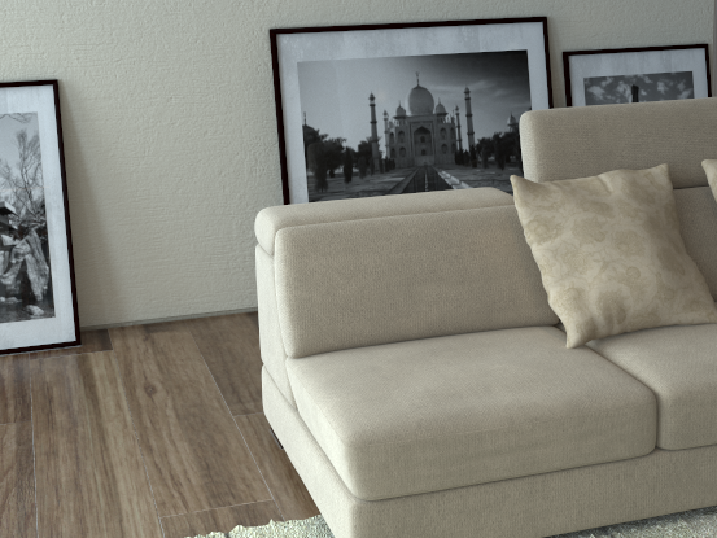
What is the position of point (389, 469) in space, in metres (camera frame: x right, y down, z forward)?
(0.07, 0.44, 2.55)

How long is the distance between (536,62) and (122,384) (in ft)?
7.03

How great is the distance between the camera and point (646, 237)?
310 cm

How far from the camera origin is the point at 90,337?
445cm

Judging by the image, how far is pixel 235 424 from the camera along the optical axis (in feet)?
11.7

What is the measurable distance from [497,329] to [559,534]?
60 cm

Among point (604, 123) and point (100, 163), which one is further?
point (100, 163)

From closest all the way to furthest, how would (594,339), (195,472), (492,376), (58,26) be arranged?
(492,376) → (594,339) → (195,472) → (58,26)

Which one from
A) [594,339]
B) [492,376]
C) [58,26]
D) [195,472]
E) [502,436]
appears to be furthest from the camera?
[58,26]

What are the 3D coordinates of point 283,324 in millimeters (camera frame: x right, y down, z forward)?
(-197, 145, 3033)

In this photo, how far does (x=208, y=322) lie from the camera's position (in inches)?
181

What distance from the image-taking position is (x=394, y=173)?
4618mm

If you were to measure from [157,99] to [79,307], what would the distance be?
2.85 feet

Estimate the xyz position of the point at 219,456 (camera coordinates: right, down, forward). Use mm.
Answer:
(-398, 538, 3346)

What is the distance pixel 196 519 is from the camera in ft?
9.78

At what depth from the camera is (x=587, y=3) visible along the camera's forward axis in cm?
481

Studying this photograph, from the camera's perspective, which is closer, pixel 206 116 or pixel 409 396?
pixel 409 396

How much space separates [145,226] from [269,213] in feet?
4.52

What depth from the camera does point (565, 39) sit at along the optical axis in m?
4.82

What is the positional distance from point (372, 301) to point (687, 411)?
2.75 ft

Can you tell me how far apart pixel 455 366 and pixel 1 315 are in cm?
209

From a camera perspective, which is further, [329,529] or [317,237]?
[317,237]

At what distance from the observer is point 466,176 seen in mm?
4702
